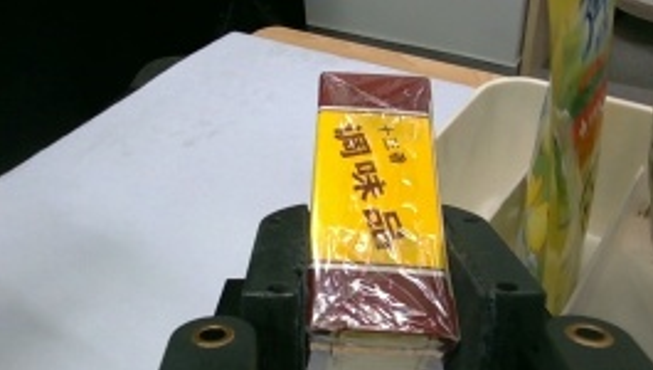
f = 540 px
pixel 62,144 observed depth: 48 centimeters
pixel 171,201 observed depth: 41 centimeters
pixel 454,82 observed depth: 50 centimeters
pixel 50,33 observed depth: 136 centimeters
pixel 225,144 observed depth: 45 centimeters
